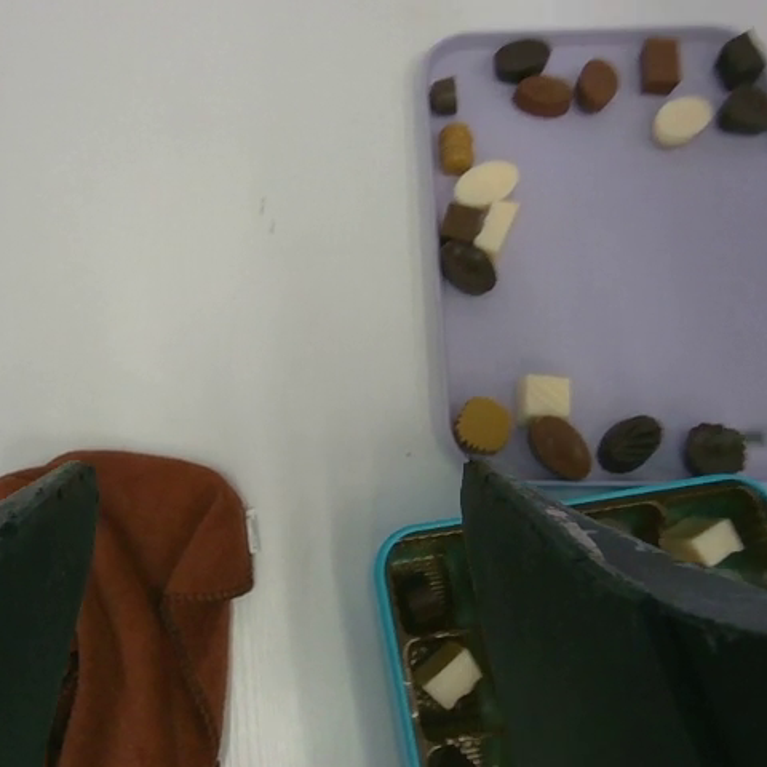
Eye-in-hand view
Which side, left or right, should the arm veer to avoid clipping the reddish-brown cloth near (x=146, y=691)? -> Right
If the camera were level and pointing due south, would the purple tray near (x=662, y=302) be toward the west or east? -> West
Suppose the image were accidentally flipped left-to-right. On which side of centre would the purple tray near (x=662, y=302) then be, right or left? -> Left
